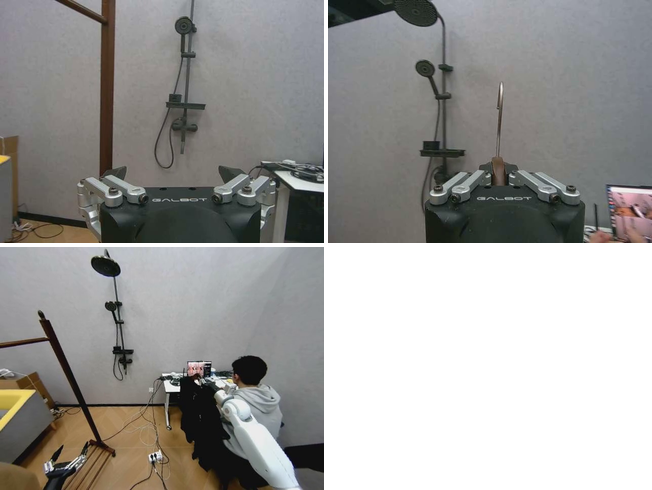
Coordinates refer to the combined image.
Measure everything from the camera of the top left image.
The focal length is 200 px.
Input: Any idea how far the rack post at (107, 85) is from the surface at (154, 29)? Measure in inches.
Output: It's about 37.8 in.
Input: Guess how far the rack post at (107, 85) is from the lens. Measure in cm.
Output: Around 74.5 cm.
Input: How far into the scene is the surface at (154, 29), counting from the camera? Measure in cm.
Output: About 150.1 cm.
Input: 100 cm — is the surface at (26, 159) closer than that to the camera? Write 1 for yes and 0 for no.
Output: 0
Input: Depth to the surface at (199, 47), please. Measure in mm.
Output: Roughly 1467 mm.
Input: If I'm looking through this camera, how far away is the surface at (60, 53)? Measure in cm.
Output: The depth is 163.0 cm.
